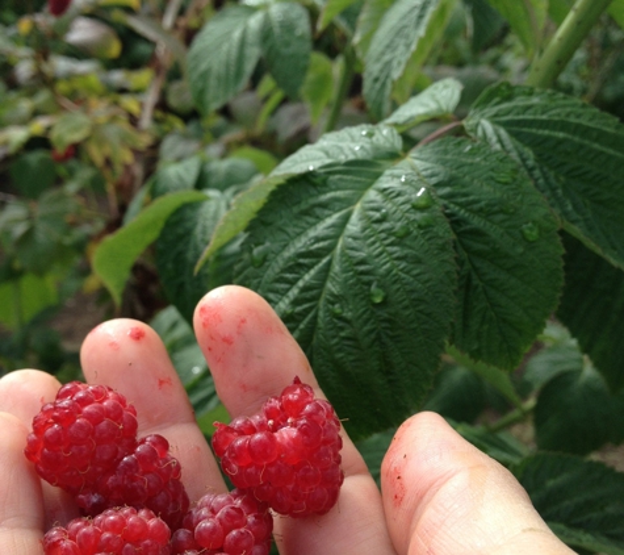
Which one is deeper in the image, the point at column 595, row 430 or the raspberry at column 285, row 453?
the point at column 595, row 430

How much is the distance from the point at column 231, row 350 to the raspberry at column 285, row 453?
0.021 m

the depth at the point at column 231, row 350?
0.171 m

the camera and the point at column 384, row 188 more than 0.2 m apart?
no

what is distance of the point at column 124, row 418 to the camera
0.166 m

